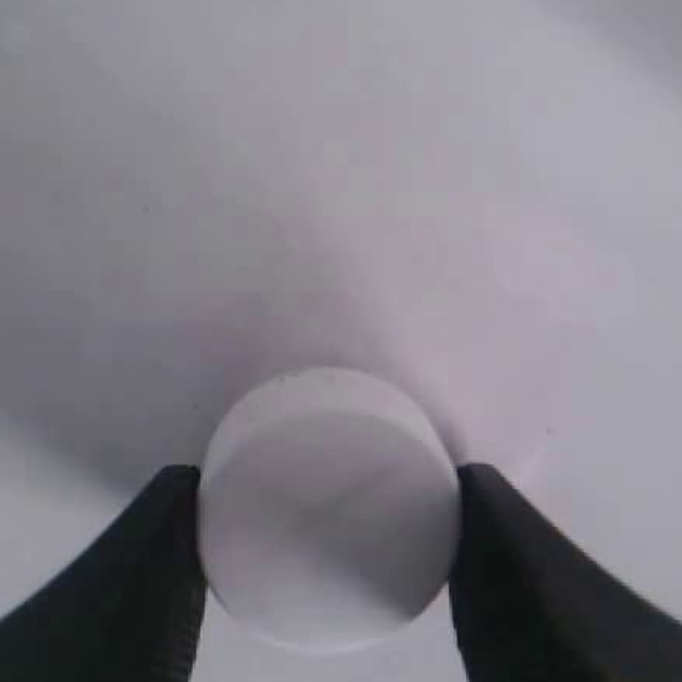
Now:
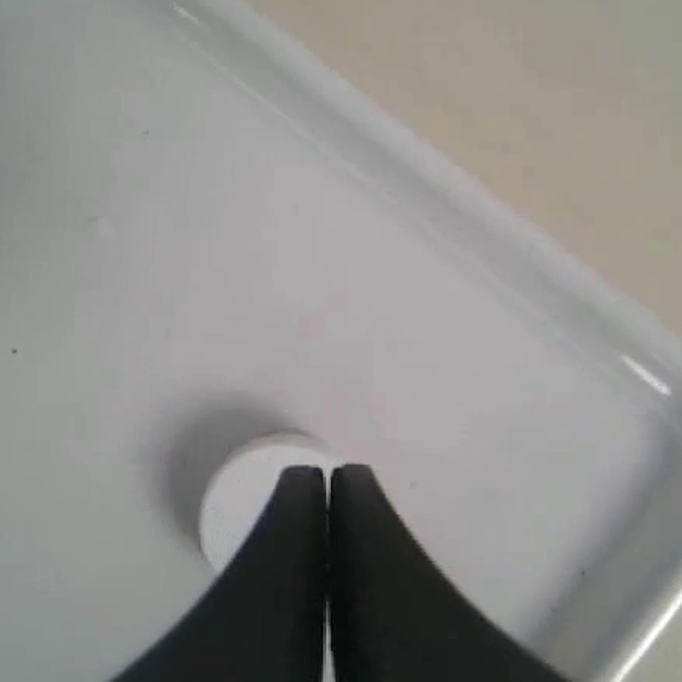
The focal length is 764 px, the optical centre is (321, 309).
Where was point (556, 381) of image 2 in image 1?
out of view
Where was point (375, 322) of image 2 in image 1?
[475, 188]
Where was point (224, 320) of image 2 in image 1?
[227, 200]
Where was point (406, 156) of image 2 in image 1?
out of view
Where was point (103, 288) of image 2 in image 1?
[30, 158]
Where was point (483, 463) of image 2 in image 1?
[653, 401]
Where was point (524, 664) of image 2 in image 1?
on the gripper
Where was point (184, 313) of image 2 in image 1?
[162, 191]
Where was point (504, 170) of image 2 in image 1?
out of view
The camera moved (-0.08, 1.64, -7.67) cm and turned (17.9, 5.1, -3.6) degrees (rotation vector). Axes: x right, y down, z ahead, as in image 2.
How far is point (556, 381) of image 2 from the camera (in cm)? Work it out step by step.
Same point in image 1: out of view, so can't triangulate
Depth ≈ 19.3 cm
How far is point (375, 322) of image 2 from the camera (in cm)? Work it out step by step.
Same point in image 1: (475, 188)
Lens distortion: small
Corrected for the turn = (475, 188) rotated by (-17.9, -5.1, 3.6) degrees = (405, 436)
Disparity in y = 436 − 322 = 114 px
Pixels from centre = 436 − 309 = 127 px
Depth = (focal length × move down − pixels from centre × move ahead) / disparity = (764 × 1.64 − 127 × (-7.67)) / 114 = (1252.96 − (-974.09)) / 114 = 2227.05 / 114 = 19.5 cm
